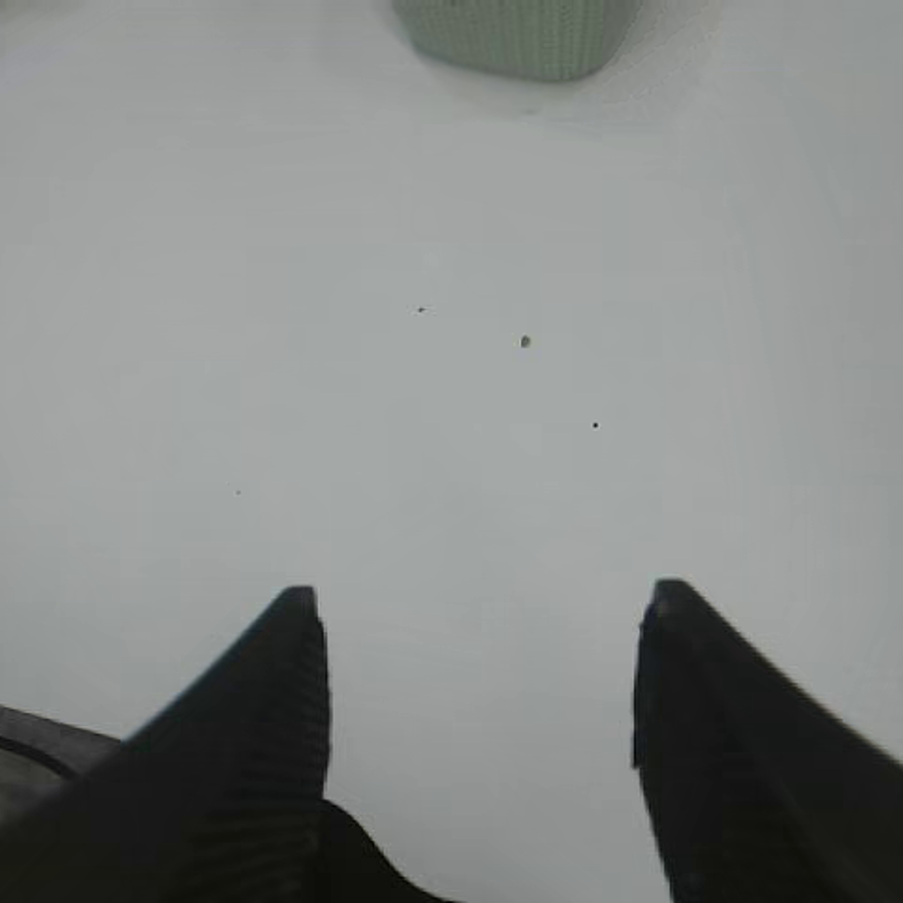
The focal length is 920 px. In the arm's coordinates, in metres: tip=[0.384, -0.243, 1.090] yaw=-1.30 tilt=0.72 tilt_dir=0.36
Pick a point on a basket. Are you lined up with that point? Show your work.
Basket: pixel (510, 34)
Going straight down, the gripper lands at: (519, 666)
Error right in the image: about 0.001 m
Error up in the image: about 0.327 m
Image right, in the arm's axes = (cos(yaw), sin(yaw)) = (cos(-1.30), sin(-1.30)) = (0.267, -0.964)
Image up, in the arm's axes = (-sin(yaw), cos(yaw)) = (0.964, 0.267)
Move = error right * image right + error up * image up = 0.001 * (0.267, -0.964) + 0.327 * (0.964, 0.267) = (0.315, 0.086) m
Goal = tip + move = (0.384, -0.243) + (0.315, 0.086) = (0.699, -0.157) m
Length of the move = sqrt(0.315^2 + 0.086^2) = 0.327 m
Lined up (within 0.02 m)? 0.327 >= 0.02, so no
